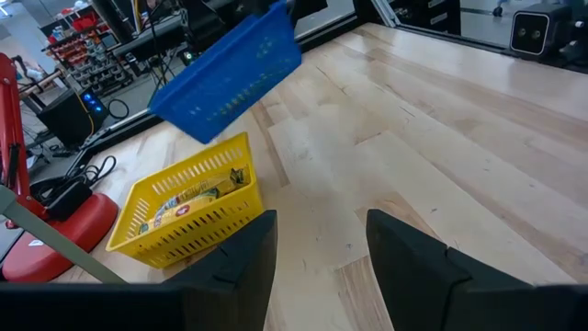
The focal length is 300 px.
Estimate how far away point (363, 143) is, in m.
0.347
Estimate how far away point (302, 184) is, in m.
0.332
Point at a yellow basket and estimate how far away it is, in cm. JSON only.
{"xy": [200, 229], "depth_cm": 28.6}
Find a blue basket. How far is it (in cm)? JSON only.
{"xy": [248, 62], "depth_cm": 25.8}
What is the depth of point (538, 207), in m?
0.213
